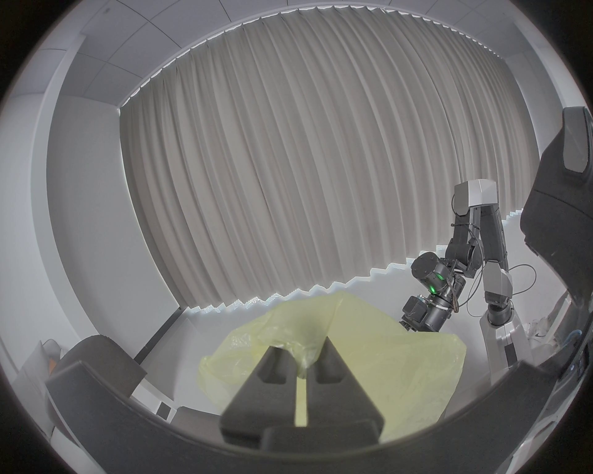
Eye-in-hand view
Identify the one closer to the camera: the spot at pixel (233, 276) or the spot at pixel (351, 205).
=> The spot at pixel (351, 205) is closest.
Of the two, the spot at pixel (412, 293) and the spot at pixel (394, 236), which one is farther back?
=> That's the spot at pixel (394, 236).
Is the separation between the spot at pixel (395, 274) and the camera under 0.7 metres? (Y/N)
=> N
What's the camera depth reading for the spot at pixel (366, 232)?
=> Maybe 1.3 metres.
Is the spot at pixel (388, 196) less than 0.57 metres away from where the picture was taken? (Y/N)
=> N
what's the real distance the spot at pixel (412, 293) to the spot at pixel (388, 196)
=> Approximately 0.8 metres.
